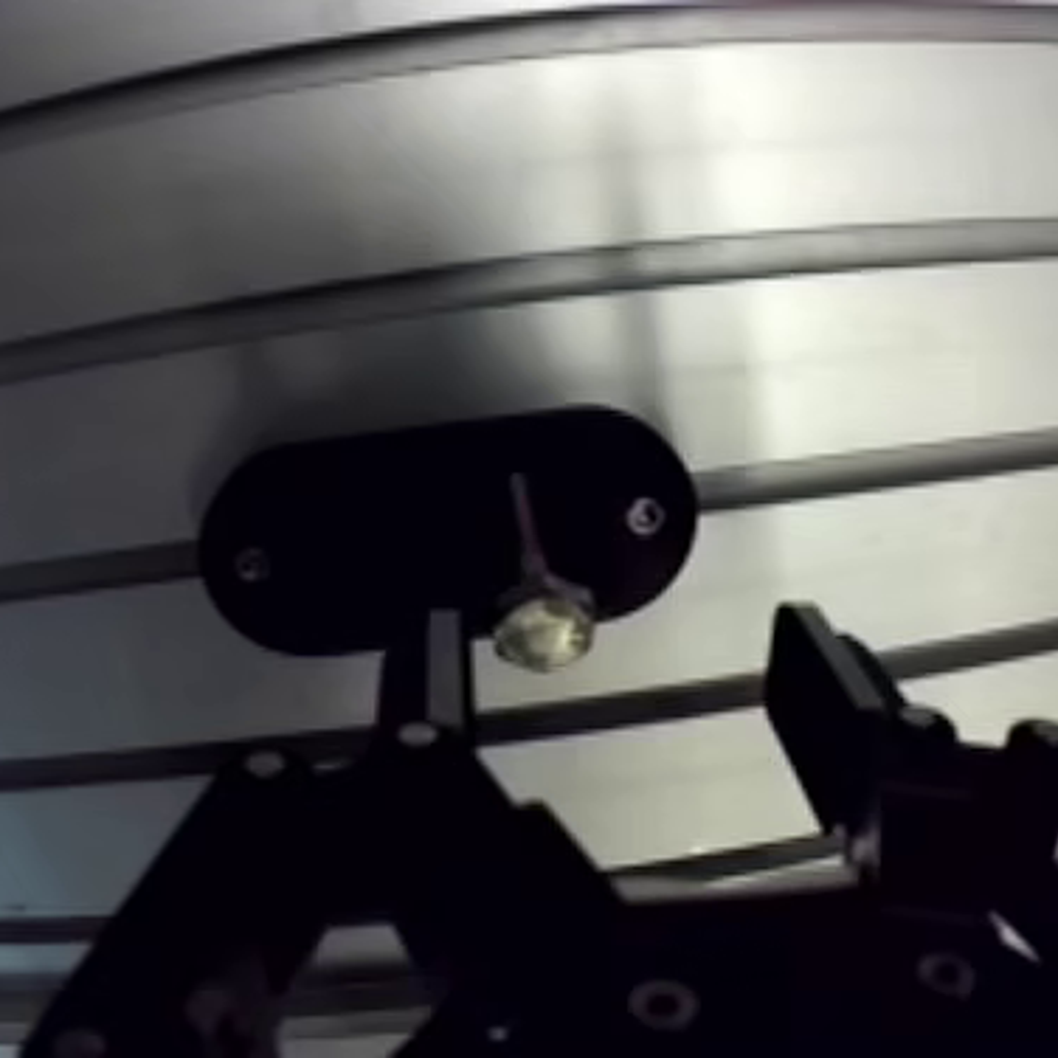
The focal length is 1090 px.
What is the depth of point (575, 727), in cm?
25.0
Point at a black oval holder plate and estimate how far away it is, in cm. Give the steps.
Location: (361, 533)
Edge pixels: (200, 564), (697, 500)
Apparent size = sqrt((697 - 200)**2 + (564 - 500)**2) = 501 px
True size ~ 10.4 cm
Distance = focal length * true size / apparent size = 1090 * 10.4 / 501 = 22.6 cm
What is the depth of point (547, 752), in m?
0.249
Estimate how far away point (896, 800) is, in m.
0.111
